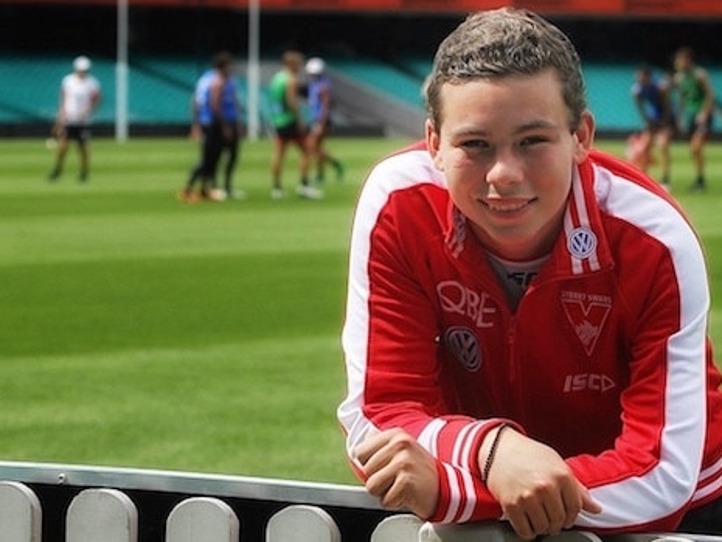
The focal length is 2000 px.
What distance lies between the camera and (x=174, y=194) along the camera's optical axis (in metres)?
28.2

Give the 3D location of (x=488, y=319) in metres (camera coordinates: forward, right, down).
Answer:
(3.83, 0.24, 0.09)

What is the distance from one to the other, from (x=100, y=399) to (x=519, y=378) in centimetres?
616

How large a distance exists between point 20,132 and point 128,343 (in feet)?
149

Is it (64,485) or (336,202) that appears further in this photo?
(336,202)

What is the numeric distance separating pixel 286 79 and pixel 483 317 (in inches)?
1018

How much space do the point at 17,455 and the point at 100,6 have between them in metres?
51.6

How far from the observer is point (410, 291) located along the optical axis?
12.8 ft

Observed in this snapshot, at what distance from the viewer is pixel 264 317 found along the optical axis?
1329 centimetres

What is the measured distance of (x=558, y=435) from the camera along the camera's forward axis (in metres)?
4.07

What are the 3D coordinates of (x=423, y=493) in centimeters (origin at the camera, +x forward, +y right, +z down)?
(340, 11, 38)

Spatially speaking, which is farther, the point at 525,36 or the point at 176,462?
the point at 176,462

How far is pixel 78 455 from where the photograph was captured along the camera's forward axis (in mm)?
8314

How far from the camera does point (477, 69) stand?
3.51 metres

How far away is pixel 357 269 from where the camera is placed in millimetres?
3953

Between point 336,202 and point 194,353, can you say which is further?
point 336,202

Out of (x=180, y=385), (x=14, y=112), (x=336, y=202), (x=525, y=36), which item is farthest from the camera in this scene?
(x=14, y=112)

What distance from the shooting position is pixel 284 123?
2926cm

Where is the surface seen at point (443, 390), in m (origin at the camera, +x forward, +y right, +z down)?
(4.11, 0.17, 0.25)

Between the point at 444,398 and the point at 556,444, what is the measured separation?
0.25m

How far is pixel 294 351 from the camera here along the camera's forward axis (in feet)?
38.5

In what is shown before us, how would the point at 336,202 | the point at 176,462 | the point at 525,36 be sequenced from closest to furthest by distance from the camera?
the point at 525,36
the point at 176,462
the point at 336,202

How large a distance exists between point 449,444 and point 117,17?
57873 mm
